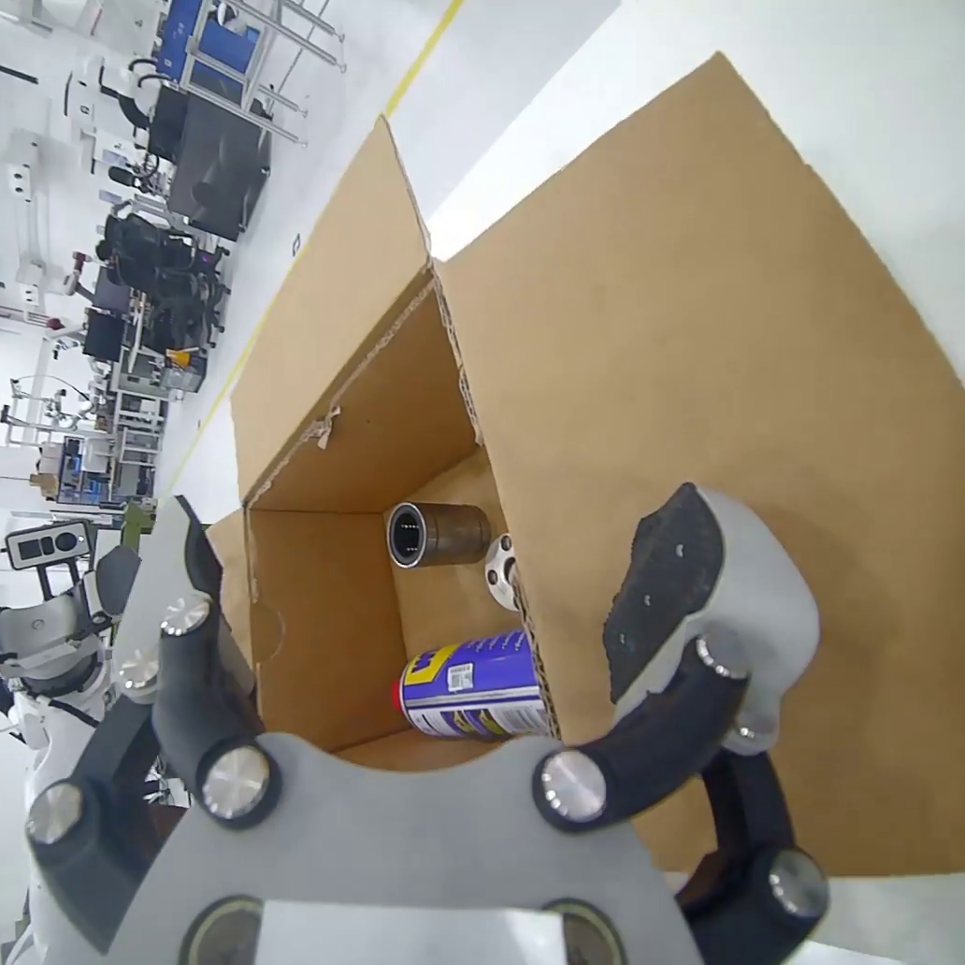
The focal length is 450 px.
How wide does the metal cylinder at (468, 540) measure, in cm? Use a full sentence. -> From the image, the width of the metal cylinder at (468, 540) is estimated at 4.8 centimetres.
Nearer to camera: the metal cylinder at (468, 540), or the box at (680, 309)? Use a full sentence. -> Measured from the camera, the closer of the metal cylinder at (468, 540) and the box at (680, 309) is the box.
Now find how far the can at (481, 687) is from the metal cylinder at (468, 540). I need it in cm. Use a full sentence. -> The straight-line distance between the metal cylinder at (468, 540) and the can at (481, 687) is 11.4 centimetres.
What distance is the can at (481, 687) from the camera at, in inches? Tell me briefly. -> The can at (481, 687) is at a depth of 11.9 inches.
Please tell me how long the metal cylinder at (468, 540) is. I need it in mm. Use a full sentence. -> Measured along its longest side, the metal cylinder at (468, 540) is about 87 millimetres.
